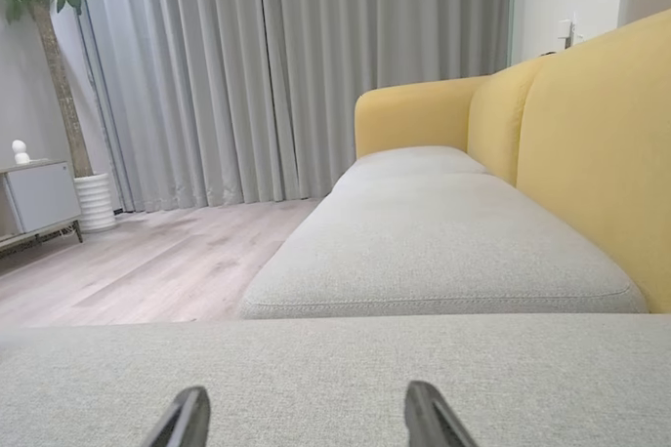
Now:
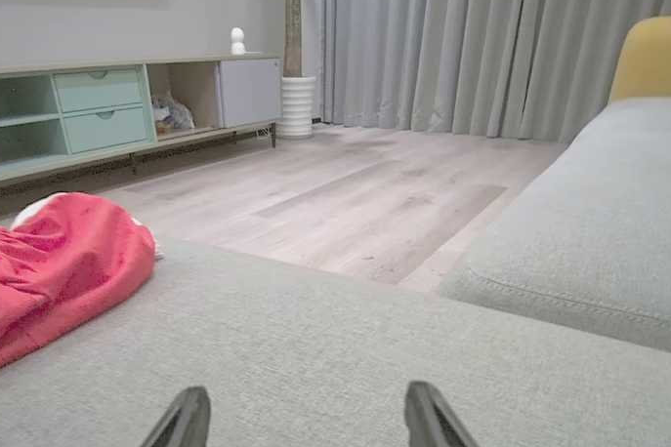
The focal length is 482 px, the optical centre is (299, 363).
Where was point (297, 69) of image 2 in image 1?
[87, 169]
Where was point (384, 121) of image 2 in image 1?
[183, 202]
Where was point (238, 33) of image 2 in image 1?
[20, 145]
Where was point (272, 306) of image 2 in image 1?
[92, 349]
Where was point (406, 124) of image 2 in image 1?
[203, 202]
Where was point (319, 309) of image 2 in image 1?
[127, 343]
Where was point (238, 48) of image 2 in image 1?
[23, 158]
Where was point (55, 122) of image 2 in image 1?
out of view
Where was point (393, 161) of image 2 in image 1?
[197, 235]
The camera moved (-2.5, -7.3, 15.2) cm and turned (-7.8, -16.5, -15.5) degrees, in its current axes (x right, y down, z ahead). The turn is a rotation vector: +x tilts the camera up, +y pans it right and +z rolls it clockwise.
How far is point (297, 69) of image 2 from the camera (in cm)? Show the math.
In image 1: (87, 169)
Lens distortion: small
With the camera's turn undone = (87, 169) rotated by (7.8, 16.5, 15.5) degrees = (294, 72)
Disparity in x = 294 - 297 = -3 px, too small to triangulate
Estimated depth ≈ 311.7 cm
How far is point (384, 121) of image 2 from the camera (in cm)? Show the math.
In image 1: (183, 202)
Lens distortion: small
With the camera's turn undone = (183, 202) rotated by (7.8, 16.5, 15.5) degrees = (378, 121)
Disparity in x = 378 - 384 = -6 px, too small to triangulate
Estimated depth ≈ 359.6 cm
